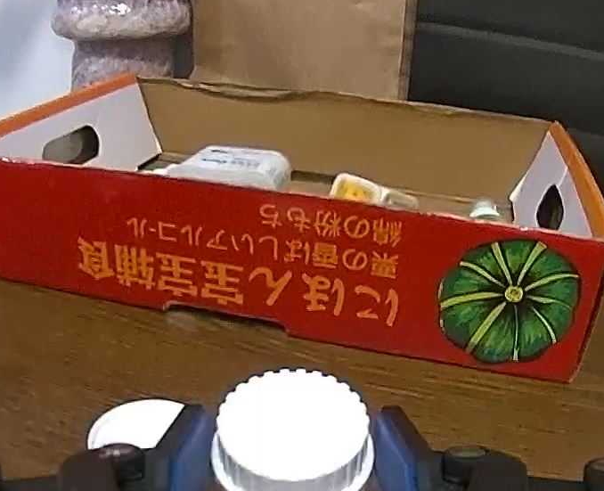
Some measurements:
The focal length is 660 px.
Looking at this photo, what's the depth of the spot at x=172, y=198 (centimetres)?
Close to 28.4 cm.
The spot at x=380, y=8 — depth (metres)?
0.529 m, roughly.
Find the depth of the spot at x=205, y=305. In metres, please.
I'd estimate 0.305 m.
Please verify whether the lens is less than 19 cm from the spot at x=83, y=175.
nope
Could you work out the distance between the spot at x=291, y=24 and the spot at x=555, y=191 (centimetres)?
roughly 28.9 cm
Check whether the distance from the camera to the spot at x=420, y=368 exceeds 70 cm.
nope
